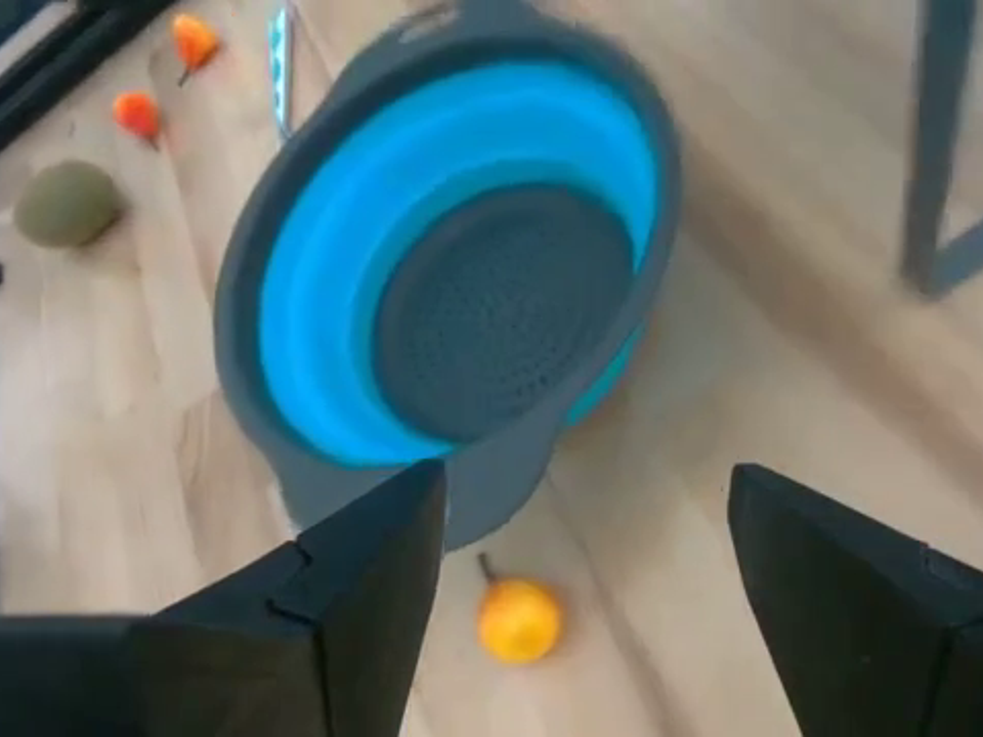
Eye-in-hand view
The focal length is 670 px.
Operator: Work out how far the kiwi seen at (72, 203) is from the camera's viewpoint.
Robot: 46.4 cm.
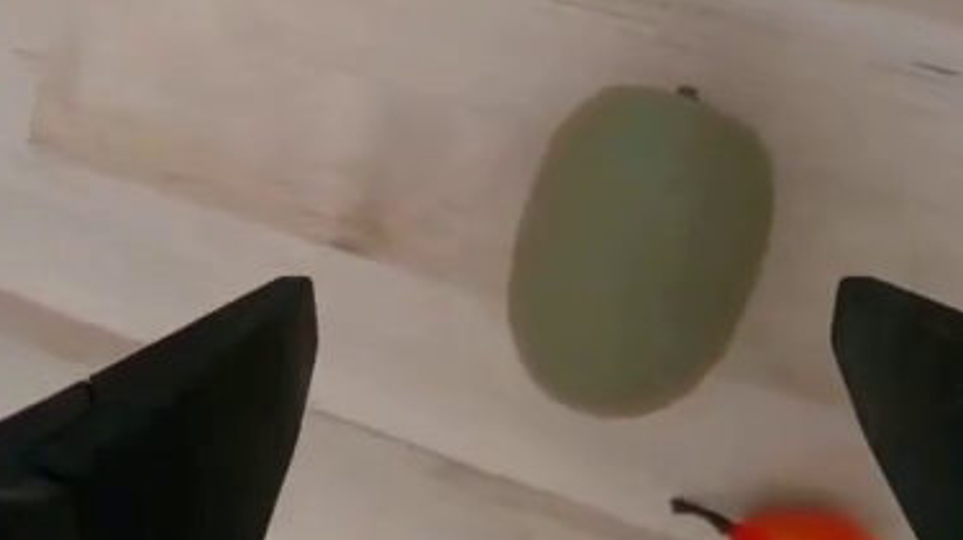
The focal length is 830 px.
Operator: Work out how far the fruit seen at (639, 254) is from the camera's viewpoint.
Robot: 15.8 cm.
